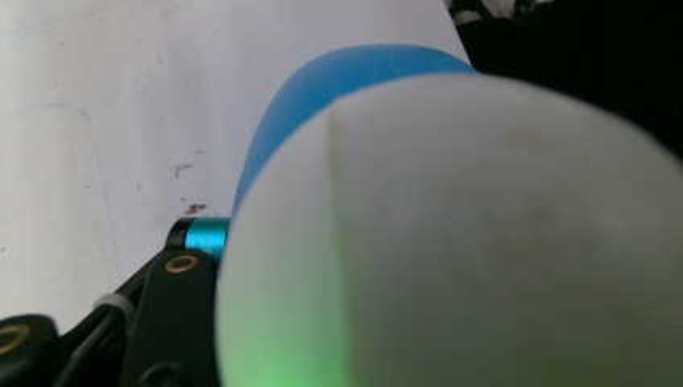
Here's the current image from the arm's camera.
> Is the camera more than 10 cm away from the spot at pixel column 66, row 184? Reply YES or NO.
YES
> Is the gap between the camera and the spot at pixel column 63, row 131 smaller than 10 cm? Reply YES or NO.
NO
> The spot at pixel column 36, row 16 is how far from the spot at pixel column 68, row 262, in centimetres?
20.5 cm
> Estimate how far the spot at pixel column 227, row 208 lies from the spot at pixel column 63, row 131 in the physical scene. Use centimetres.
14.5 cm
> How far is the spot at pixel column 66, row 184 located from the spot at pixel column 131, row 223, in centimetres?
6.0 cm
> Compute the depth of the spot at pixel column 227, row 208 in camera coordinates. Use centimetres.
25.8 cm
